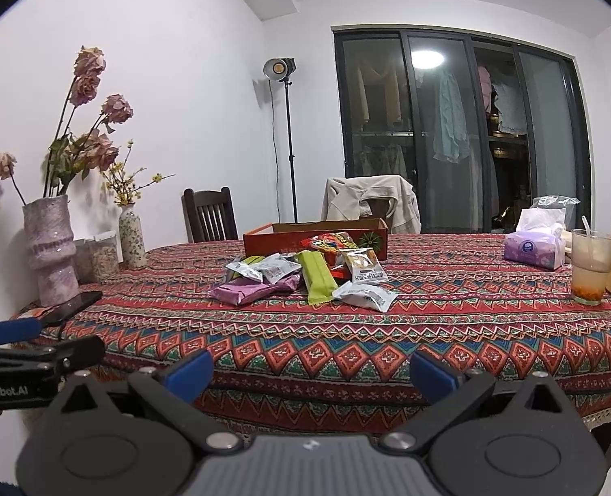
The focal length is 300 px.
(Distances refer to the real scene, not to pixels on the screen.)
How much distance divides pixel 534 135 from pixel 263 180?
2.26 meters

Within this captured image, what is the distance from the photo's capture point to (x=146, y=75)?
94.6 cm

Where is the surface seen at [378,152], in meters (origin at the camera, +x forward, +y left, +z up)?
(2.438, -0.615, 0.826)

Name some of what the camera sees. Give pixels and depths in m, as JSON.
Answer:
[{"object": "purple packet", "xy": [251, 290], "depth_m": 0.435}, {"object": "green bar", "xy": [318, 280], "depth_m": 0.446}]

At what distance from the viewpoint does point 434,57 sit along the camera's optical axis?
2.03 metres

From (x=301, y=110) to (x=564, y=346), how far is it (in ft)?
7.46

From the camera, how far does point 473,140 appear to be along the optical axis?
2341 millimetres

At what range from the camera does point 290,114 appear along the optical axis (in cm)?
215.2

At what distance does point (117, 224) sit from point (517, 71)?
9.883 ft

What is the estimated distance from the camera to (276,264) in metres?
0.51

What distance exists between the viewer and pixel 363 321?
345 millimetres

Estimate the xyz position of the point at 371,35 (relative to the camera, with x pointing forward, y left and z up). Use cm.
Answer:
(203.9, -52.7, 181.4)

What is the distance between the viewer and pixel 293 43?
6.813 ft

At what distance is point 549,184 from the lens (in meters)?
1.92

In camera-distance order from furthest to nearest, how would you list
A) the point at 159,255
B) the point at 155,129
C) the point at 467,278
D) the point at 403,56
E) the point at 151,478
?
the point at 403,56
the point at 155,129
the point at 159,255
the point at 467,278
the point at 151,478

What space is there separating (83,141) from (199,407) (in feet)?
2.14

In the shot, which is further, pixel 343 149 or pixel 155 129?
pixel 343 149

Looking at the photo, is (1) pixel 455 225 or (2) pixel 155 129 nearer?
(2) pixel 155 129
